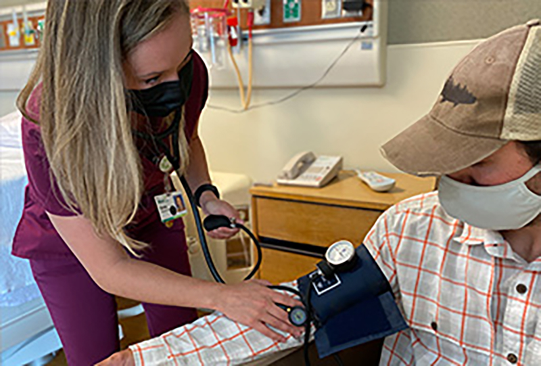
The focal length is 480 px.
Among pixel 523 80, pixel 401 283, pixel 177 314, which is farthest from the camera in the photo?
pixel 177 314

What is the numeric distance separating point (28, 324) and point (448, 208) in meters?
1.45

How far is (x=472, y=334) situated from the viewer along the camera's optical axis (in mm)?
876

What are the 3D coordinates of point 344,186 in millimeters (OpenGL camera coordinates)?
(295, -13, -1921)

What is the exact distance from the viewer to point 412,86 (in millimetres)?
2033

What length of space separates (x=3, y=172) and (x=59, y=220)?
3.00 feet

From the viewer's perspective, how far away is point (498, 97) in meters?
0.69

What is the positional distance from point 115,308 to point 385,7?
155 centimetres

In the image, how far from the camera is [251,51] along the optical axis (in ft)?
7.52

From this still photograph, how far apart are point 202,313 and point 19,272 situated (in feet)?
2.55

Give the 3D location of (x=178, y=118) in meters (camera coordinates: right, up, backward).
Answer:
(-0.20, 0.14, -1.04)

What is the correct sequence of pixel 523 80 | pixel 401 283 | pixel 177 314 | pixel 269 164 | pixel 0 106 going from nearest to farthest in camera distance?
pixel 523 80 < pixel 401 283 < pixel 177 314 < pixel 0 106 < pixel 269 164

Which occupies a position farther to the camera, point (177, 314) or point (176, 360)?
point (177, 314)

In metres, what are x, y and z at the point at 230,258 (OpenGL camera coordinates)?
(-0.21, -0.40, -2.53)

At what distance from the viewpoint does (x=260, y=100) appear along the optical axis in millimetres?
2410

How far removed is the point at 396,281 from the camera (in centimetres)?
99

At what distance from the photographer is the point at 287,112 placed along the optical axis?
7.73 feet

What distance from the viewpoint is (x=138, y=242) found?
41.6 inches

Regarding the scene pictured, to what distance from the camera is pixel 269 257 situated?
2002 mm

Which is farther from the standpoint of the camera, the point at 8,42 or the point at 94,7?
the point at 8,42

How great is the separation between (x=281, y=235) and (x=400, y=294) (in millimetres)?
989

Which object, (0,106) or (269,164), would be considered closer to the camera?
(0,106)

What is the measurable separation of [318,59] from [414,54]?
1.36 feet
